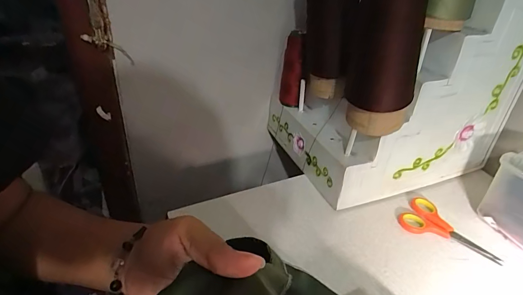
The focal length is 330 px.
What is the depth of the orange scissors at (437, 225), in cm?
42.4
